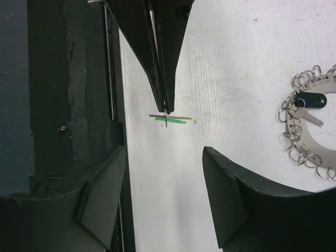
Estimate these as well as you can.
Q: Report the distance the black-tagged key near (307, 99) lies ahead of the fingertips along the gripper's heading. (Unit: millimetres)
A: Roughly 138mm.
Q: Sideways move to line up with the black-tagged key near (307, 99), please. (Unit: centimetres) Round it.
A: Right 21cm.
